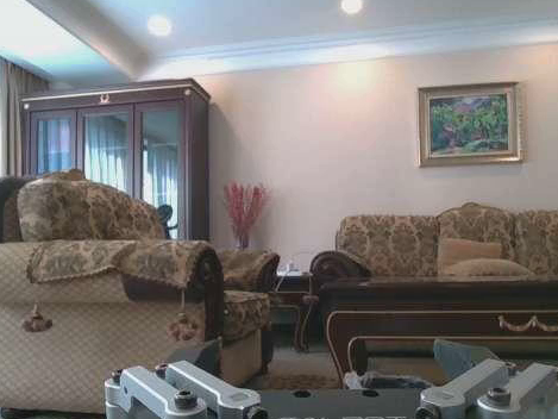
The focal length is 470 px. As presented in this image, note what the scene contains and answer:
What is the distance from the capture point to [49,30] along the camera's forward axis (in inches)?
140.98

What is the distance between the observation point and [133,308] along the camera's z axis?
1.67 m

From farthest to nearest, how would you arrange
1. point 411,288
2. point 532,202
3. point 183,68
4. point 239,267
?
point 183,68 > point 532,202 > point 239,267 > point 411,288

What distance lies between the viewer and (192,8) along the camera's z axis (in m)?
3.70

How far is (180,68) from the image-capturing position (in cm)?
438.3

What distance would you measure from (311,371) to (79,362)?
1216 mm

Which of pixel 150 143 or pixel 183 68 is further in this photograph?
pixel 183 68

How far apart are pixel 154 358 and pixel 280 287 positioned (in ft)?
4.91

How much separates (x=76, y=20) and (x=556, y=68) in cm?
371.1

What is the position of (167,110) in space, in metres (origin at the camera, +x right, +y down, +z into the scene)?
(-0.901, -0.798, 3.898)

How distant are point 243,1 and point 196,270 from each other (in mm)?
2665

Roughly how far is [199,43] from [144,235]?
2.43m

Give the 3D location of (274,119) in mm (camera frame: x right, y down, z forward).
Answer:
(-38, -773, 4134)

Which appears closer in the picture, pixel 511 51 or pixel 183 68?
pixel 511 51

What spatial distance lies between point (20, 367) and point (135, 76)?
10.718ft

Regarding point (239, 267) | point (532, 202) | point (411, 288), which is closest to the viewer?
point (411, 288)

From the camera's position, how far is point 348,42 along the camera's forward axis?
4060 millimetres

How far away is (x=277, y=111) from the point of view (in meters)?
4.14

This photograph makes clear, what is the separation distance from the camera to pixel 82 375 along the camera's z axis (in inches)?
66.95

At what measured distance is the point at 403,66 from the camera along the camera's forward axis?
394.6cm

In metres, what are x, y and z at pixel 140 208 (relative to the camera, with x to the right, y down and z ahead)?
(-0.721, 0.000, 2.495)

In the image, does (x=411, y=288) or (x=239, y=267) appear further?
(x=239, y=267)

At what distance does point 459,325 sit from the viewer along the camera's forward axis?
1605mm
